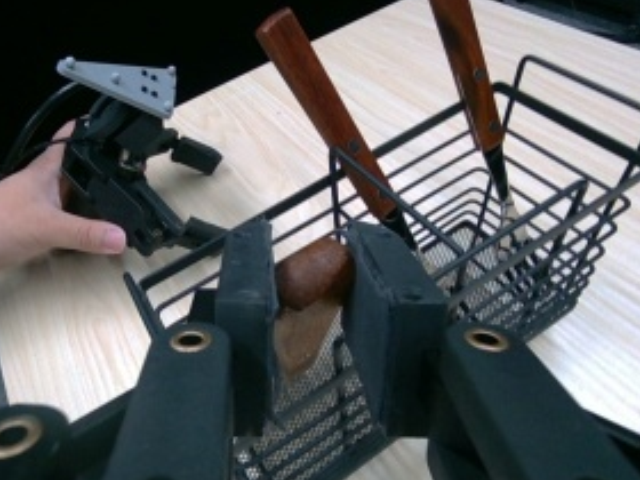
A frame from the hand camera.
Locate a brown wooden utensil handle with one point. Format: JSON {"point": [312, 270]}
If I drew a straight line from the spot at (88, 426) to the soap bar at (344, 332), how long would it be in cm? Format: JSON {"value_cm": null}
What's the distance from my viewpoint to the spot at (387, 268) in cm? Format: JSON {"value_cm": 8.9}
